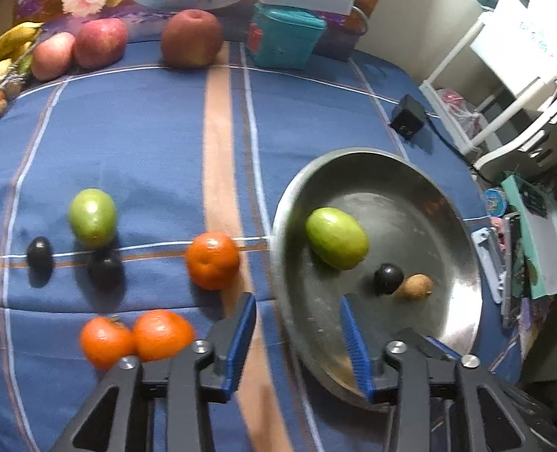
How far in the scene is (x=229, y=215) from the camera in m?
0.187

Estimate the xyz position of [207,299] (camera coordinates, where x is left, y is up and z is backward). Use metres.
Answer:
(0.048, -0.049, -0.160)

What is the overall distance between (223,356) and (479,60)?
0.806m

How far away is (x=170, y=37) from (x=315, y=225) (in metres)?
0.256

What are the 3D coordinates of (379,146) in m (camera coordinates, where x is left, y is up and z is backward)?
(-0.123, 0.099, -0.281)

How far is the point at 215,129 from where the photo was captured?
0.701 feet

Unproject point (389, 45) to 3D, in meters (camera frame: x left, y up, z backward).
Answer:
(-0.230, 0.393, -0.401)

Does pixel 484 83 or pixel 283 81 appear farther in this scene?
pixel 484 83

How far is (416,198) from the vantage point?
9.66 inches

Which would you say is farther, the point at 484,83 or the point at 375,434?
the point at 484,83

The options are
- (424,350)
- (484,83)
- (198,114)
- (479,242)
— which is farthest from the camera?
(484,83)

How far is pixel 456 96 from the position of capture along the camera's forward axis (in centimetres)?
41.9

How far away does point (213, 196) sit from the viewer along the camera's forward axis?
18.9 centimetres

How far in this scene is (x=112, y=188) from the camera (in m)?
0.167

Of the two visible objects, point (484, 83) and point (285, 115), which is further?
point (484, 83)

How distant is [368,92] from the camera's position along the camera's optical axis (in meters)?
0.333

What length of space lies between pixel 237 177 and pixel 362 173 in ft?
0.384

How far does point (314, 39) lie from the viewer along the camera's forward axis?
0.835ft

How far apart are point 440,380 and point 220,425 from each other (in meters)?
0.141

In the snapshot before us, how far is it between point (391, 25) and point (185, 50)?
0.418 metres

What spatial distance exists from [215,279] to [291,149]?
143mm

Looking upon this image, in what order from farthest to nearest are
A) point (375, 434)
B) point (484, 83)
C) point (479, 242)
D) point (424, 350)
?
point (484, 83), point (479, 242), point (375, 434), point (424, 350)

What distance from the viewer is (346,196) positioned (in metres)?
0.227
